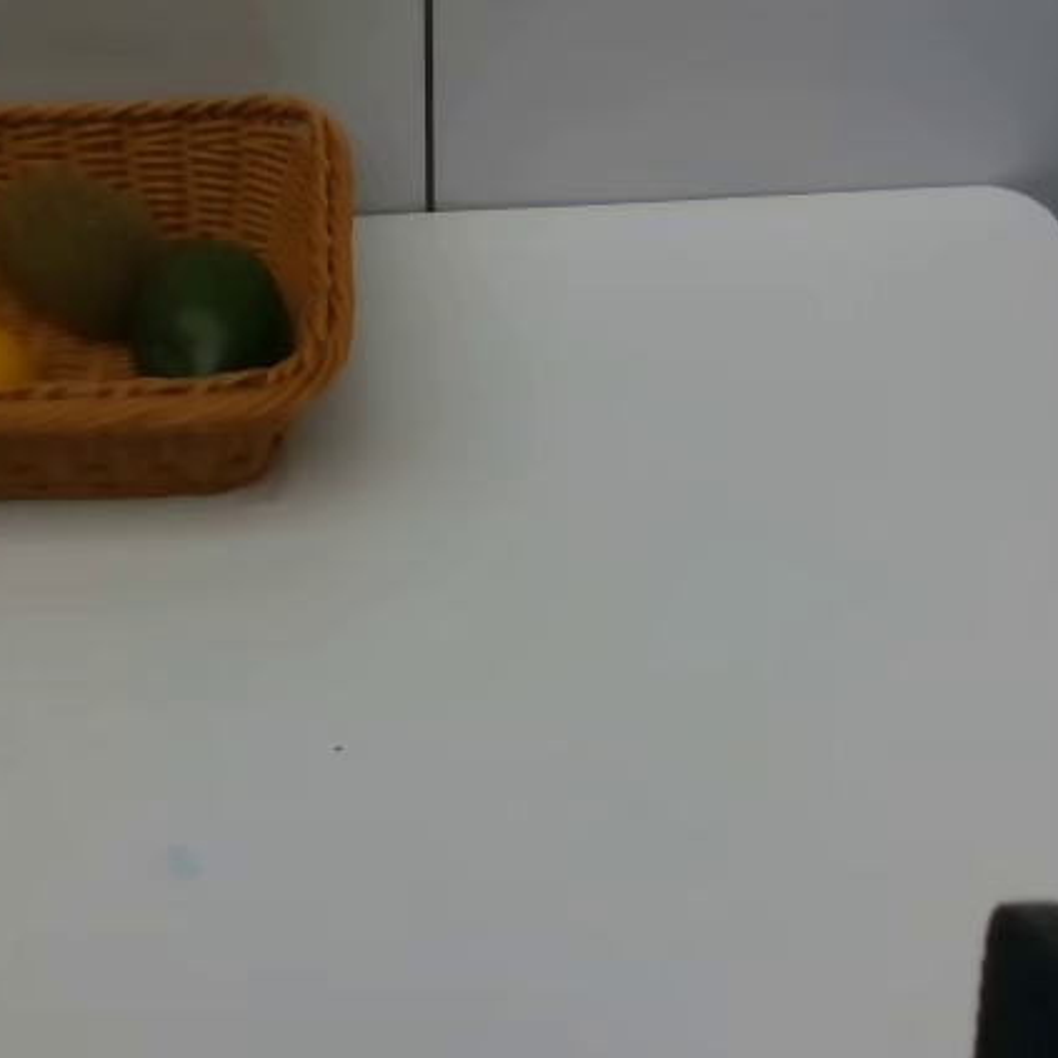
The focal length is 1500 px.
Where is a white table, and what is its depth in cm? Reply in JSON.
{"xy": [659, 629], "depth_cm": 46.7}
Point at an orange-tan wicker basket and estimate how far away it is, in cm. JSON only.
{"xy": [321, 278], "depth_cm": 49.6}
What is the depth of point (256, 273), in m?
0.51
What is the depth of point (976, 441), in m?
0.52
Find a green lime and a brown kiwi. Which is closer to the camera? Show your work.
Green lime: at (211, 306), depth ≈ 49.8 cm
Brown kiwi: at (71, 238), depth ≈ 54.8 cm
Depths: 49.8 < 54.8
Answer: green lime
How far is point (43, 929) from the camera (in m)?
0.40
